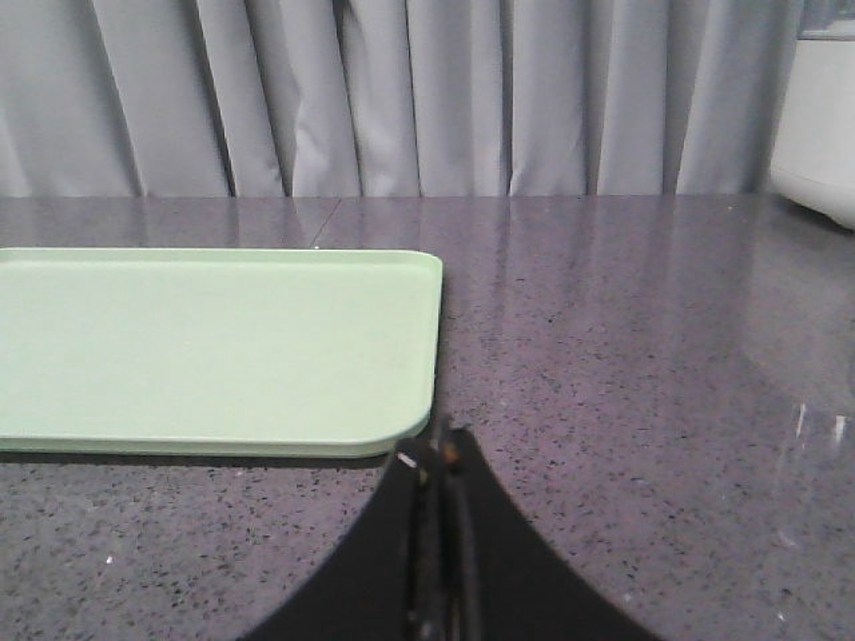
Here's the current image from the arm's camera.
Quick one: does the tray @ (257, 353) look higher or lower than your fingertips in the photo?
higher
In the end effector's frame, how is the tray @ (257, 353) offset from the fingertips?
left by 10.0cm, down by 8.8cm, forward by 24.5cm
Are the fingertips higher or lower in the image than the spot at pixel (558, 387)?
lower
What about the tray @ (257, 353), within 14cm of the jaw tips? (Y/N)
N
